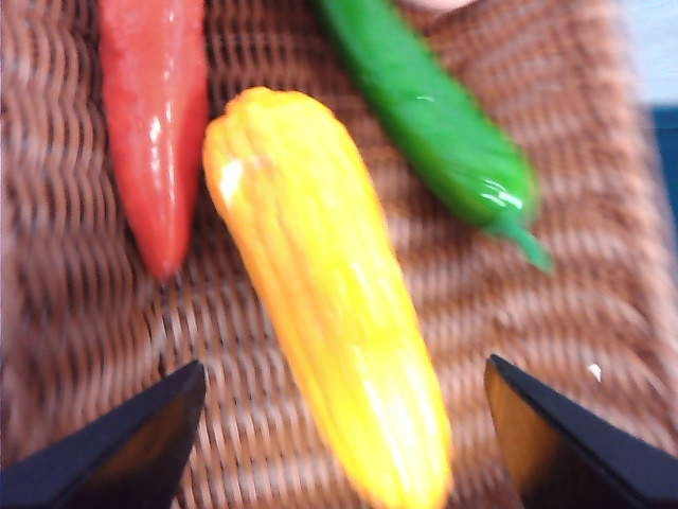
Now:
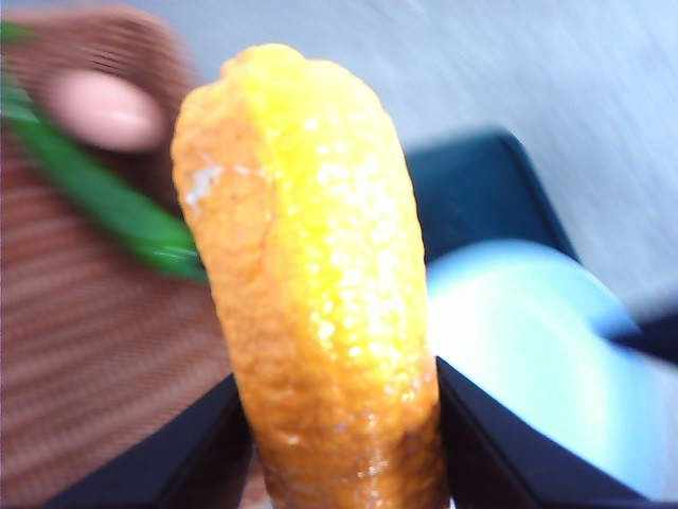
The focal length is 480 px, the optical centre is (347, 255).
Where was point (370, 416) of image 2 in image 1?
moved
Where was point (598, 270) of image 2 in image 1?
out of view
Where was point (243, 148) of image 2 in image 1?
moved
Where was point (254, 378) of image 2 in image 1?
moved
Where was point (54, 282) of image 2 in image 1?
hidden
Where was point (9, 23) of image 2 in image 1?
out of view
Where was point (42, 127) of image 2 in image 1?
out of view
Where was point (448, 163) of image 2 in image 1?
out of view
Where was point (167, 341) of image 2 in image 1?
[433, 326]
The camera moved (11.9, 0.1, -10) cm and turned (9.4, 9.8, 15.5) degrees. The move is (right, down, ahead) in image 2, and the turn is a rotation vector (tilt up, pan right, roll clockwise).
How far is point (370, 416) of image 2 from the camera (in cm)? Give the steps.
Match in image 1: it moved, so can't triangulate
Estimated depth: about 8.4 cm
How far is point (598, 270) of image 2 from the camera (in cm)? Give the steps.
Match in image 1: out of view, so can't triangulate
Estimated depth: about 43.9 cm
